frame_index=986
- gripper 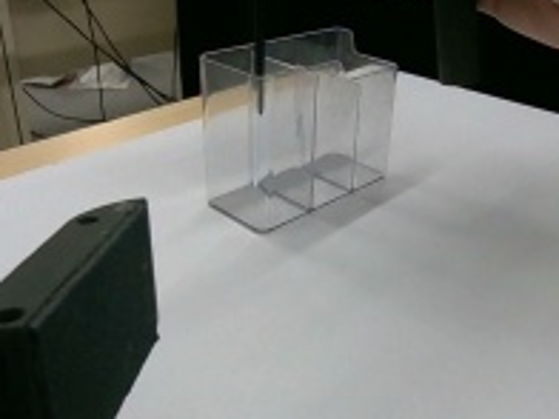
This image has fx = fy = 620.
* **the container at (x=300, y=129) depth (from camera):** 374 millimeters.
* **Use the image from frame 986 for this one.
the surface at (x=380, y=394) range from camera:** 274 millimeters.
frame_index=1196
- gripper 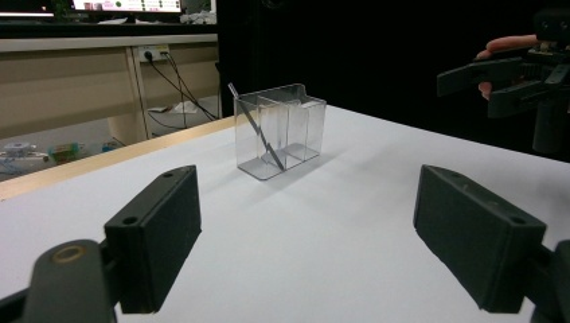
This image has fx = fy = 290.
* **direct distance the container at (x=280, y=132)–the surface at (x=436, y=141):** 338 millimeters.
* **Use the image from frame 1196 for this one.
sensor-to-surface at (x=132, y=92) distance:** 1504 millimeters.
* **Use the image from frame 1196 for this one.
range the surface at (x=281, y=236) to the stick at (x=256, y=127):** 139 millimeters.
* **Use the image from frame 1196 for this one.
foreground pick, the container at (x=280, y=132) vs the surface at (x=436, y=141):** The container at (x=280, y=132).
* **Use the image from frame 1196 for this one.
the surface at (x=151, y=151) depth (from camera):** 495 millimeters.
